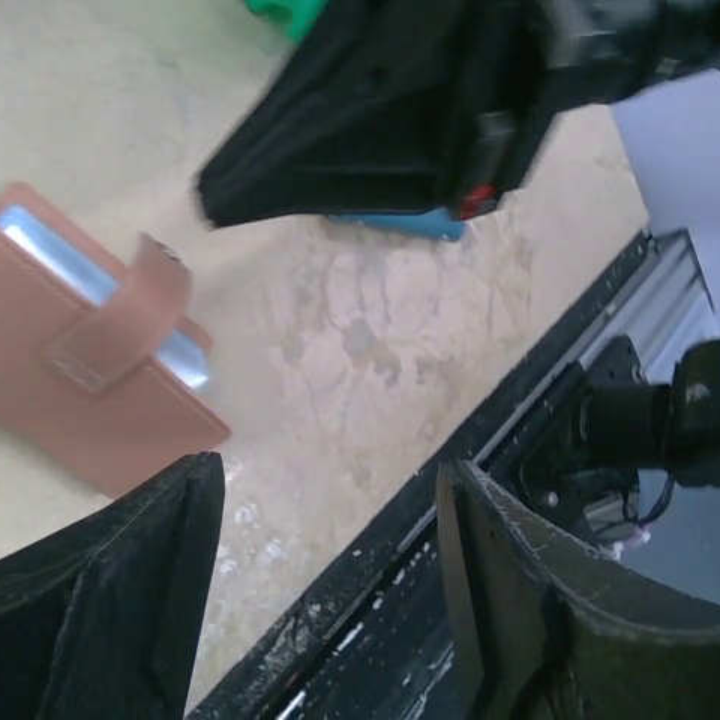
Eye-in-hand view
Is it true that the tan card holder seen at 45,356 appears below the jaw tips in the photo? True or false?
False.
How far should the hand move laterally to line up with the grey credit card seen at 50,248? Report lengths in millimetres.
Roughly 103 mm left for the grey credit card seen at 50,248.
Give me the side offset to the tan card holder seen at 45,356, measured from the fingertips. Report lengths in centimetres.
10.3 cm left, more or less.
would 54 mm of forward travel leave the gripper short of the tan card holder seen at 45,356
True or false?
true
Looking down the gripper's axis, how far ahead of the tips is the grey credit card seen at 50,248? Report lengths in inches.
Around 4.0 in to go.
